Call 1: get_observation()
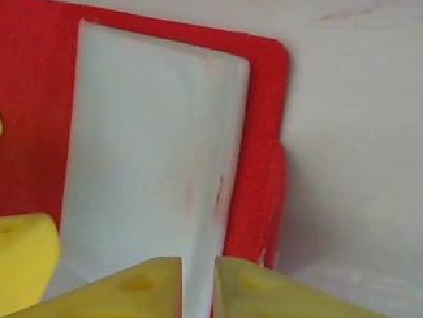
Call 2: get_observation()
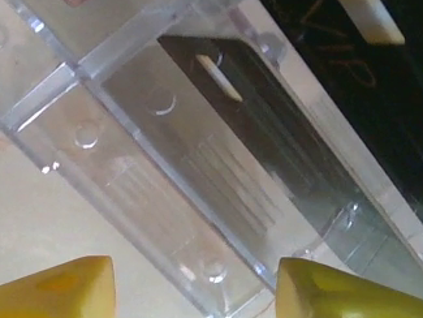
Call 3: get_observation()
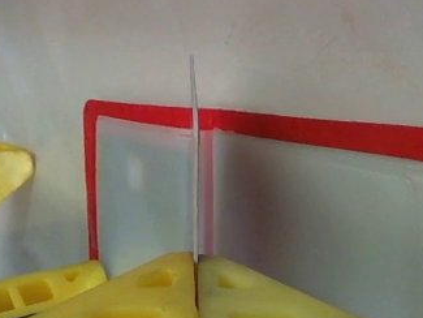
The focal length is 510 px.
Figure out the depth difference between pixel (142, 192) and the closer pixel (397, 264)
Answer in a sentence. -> The range offset of pixel (142, 192) beyond pixel (397, 264) is 0.072 metres.
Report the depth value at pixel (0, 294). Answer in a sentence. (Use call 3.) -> The z-distance from the camera to pixel (0, 294) is 0.167 metres.
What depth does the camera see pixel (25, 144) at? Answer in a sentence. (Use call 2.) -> Along the camera's viewing axis, pixel (25, 144) is 0.143 metres out.
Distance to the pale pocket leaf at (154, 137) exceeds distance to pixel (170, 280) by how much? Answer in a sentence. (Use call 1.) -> Seen from the camera, the pale pocket leaf at (154, 137) lies further off than pixel (170, 280) by about 0.100 metres.
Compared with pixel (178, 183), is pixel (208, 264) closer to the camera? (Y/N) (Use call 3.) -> Y
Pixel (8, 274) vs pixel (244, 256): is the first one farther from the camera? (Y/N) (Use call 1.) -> N
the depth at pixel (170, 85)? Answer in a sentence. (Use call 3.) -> From where the picture was taken, pixel (170, 85) is about 0.169 metres away.
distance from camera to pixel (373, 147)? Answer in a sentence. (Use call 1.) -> Measured from the camera, pixel (373, 147) is 0.142 metres away.
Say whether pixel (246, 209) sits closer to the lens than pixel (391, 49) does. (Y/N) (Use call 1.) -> N
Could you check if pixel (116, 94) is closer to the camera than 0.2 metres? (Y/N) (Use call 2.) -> Y
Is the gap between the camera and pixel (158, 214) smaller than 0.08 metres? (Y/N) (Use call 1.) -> N
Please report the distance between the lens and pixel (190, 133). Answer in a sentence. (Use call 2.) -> Pixel (190, 133) appears at a camera distance of 0.152 metres.
